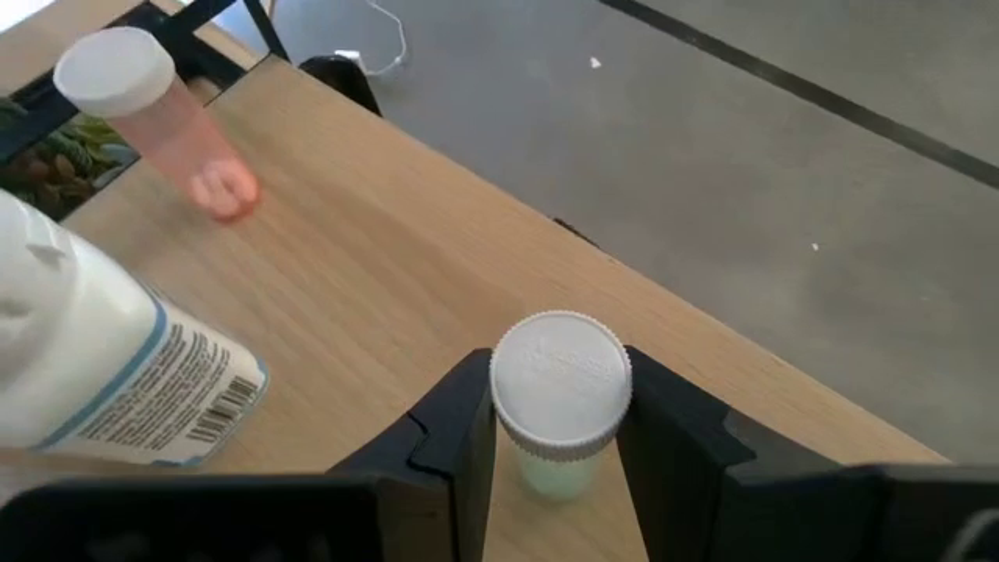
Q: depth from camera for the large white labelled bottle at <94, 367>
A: 3.9 in
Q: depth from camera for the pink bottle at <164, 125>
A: 5.6 in
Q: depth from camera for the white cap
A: 3.5 in
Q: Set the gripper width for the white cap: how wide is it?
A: 1.0 in
